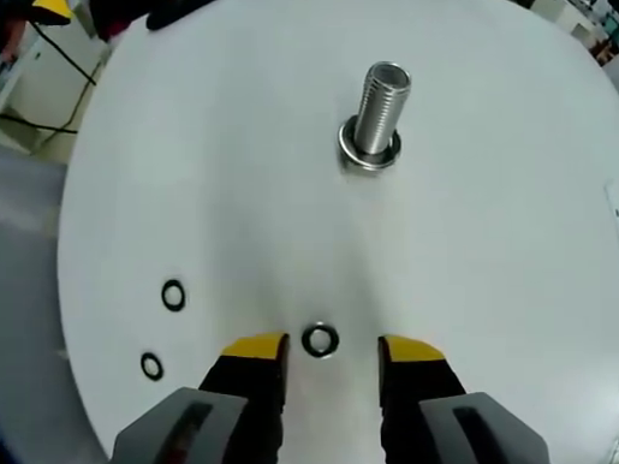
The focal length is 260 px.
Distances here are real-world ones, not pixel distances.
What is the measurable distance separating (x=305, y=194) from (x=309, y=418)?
0.419ft

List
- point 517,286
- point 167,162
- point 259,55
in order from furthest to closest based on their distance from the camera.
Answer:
point 259,55, point 167,162, point 517,286

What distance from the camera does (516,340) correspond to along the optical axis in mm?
115

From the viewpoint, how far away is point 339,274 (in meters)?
0.13

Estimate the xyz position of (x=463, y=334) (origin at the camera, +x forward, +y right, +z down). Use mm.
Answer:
(120, 88, 60)

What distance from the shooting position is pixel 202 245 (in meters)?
0.14

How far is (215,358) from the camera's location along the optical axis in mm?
123

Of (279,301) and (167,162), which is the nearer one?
(279,301)

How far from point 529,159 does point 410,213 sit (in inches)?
5.12

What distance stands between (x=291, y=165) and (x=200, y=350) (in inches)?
4.75

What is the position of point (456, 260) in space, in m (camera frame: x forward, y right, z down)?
(0.130, 0.085, 0.017)

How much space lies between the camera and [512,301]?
121 mm

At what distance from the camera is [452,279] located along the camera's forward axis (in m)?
0.13

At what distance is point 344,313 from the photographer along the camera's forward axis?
127 millimetres

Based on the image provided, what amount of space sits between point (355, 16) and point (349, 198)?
0.21 metres

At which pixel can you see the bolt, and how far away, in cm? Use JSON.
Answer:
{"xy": [378, 112], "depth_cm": 9.8}

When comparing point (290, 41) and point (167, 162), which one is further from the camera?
point (290, 41)

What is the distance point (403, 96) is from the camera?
3.41 inches
